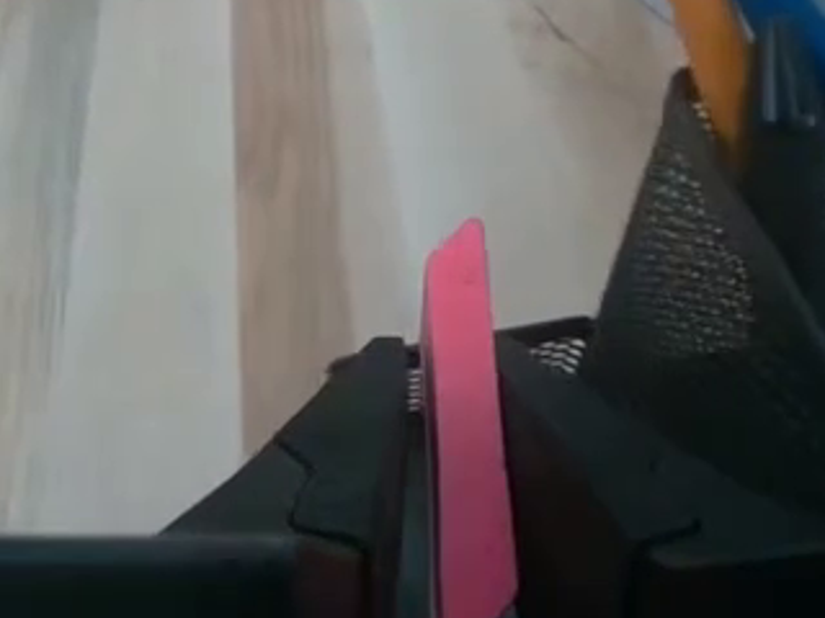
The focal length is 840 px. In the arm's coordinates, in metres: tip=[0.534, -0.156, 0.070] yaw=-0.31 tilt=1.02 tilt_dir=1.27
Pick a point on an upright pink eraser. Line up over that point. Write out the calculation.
Upright pink eraser: pixel (457, 431)
Going straight down, the gripper lands at: (444, 365)
Gap right in the image ≈ -0.001 m
Gap up in the image ≈ -0.014 m
Image right, in the arm's axes = (cos(yaw), sin(yaw)) = (cos(-0.31), sin(-0.31)) = (0.952, -0.305)
Image up, in the arm's axes = (-sin(yaw), cos(yaw)) = (0.305, 0.952)
Move = gap right × image right + gap up × image up = -0.001 × (0.952, -0.305) + (-0.014) × (0.305, 0.952) = (-0.005, -0.013) m
New position = tip + move = (0.534, -0.156) + (-0.005, -0.013) = (0.529, -0.169) m
Length of the move = √((-0.005)² + (-0.013)²) = 0.014 m
Lined up already (within 0.02 m)? 0.014 < 0.02, so yes
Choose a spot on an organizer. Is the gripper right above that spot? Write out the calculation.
Organizer: pixel (748, 361)
Going straight down, the gripper lands at: (444, 365)
Gap right in the image ≈ 0.037 m
Gap up in the image ≈ -0.002 m
Image right, in the arm's axes = (cos(yaw), sin(yaw)) = (cos(-0.31), sin(-0.31)) = (0.952, -0.305)
Image up, in the arm's axes = (-sin(yaw), cos(yaw)) = (0.305, 0.952)
Move = gap right × image right + gap up × image up = 0.037 × (0.952, -0.305) + (-0.002) × (0.305, 0.952) = (0.035, -0.013) m
New position = tip + move = (0.534, -0.156) + (0.035, -0.013) = (0.569, -0.169) m
Length of the move = √(0.035² + (-0.013)²) = 0.037 m
Lined up (within 0.02 m)? 0.037 ≥ 0.02, so no
